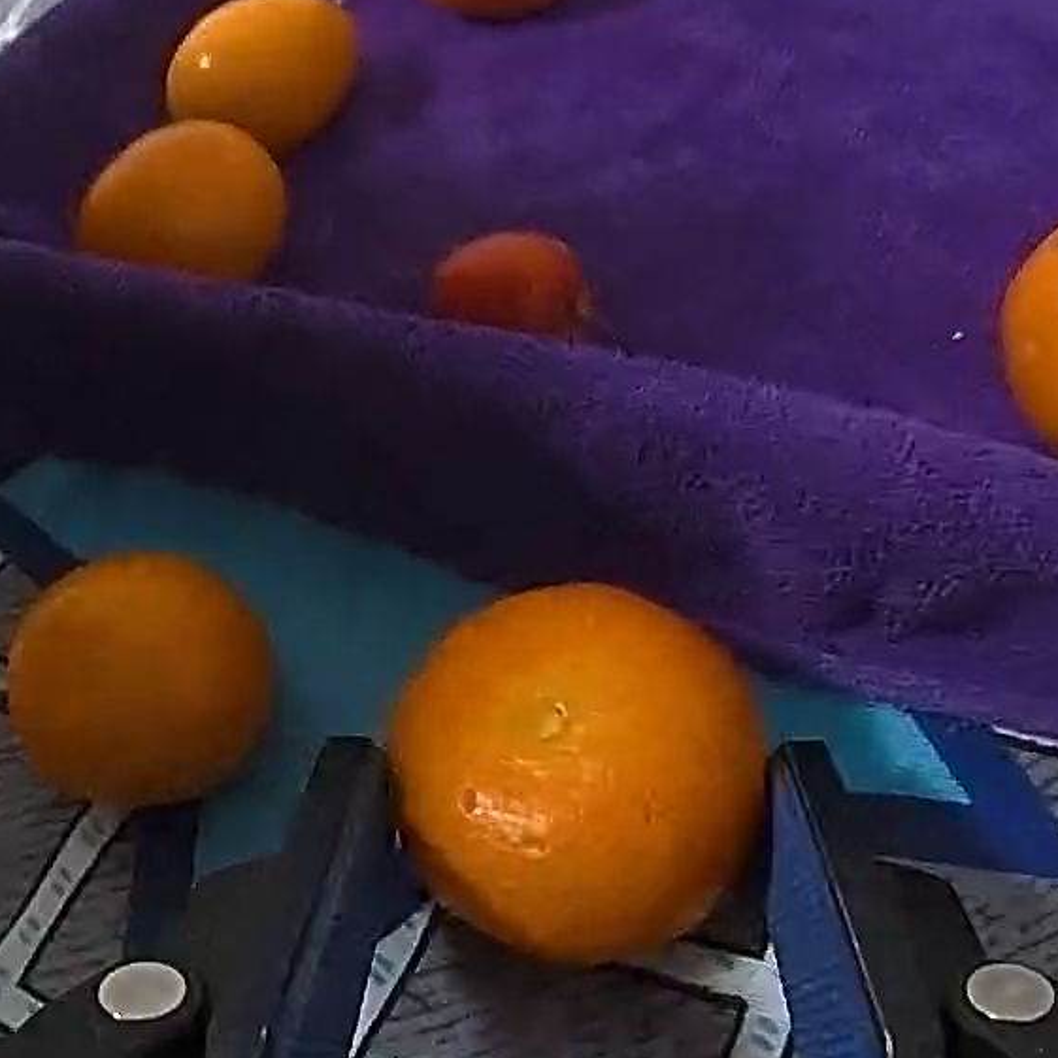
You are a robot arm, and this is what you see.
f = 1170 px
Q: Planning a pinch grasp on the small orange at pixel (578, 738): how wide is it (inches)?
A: 1.4
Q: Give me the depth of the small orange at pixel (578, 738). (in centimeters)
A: 10.7
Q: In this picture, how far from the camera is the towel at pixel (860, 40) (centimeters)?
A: 22.2
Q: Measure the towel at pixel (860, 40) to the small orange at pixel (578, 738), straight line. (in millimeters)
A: 172
